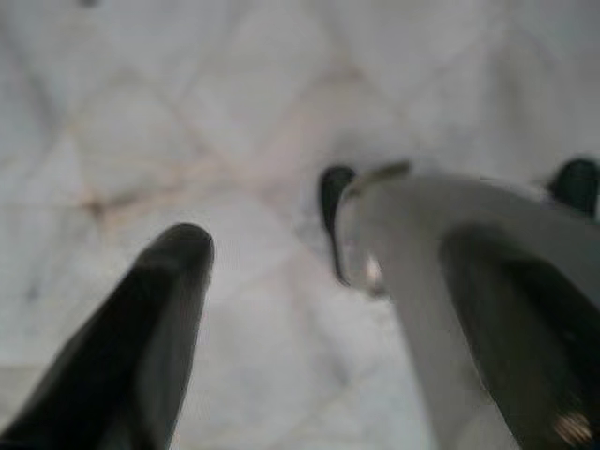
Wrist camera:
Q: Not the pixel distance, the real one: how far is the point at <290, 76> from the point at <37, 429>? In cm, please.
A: Roughly 56.7 centimeters in a straight line.
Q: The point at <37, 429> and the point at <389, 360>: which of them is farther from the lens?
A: I think the point at <389, 360>.
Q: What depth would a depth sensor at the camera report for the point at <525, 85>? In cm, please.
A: Somewhere near 55.2 centimeters.
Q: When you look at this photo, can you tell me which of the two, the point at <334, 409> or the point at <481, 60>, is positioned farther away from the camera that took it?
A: It's the point at <334, 409>.
